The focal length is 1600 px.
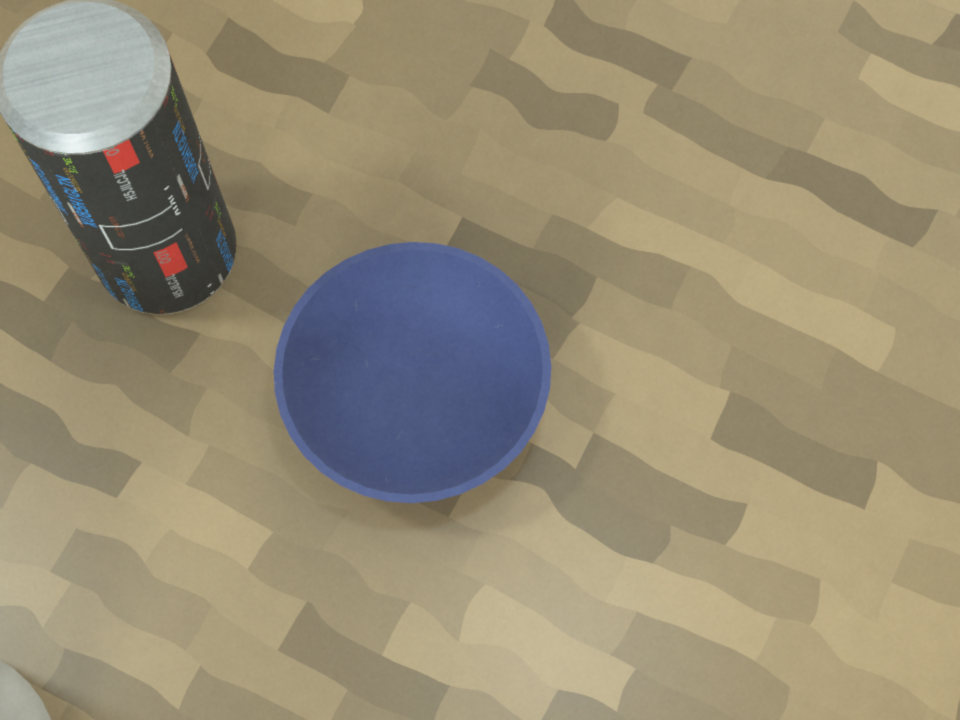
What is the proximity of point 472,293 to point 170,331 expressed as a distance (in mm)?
113

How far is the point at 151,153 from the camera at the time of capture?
19.12 inches

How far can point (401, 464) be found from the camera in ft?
1.849

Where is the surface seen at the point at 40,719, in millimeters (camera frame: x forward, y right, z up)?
(525, -144, -118)

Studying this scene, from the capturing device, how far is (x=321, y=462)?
1.771ft

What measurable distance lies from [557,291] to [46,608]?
0.214 m

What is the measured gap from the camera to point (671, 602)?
551 mm

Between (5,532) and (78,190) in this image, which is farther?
(5,532)

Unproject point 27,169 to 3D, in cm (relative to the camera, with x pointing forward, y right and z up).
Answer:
(61.3, -17.3, 7.3)

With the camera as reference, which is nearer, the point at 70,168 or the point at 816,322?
the point at 70,168

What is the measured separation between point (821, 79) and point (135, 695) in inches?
13.53

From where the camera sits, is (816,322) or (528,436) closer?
(528,436)

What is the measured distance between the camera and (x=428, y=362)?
0.579 meters

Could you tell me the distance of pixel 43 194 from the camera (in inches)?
23.98

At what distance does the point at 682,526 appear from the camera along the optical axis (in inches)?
22.06

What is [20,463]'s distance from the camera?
572 mm

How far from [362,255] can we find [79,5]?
0.135 meters
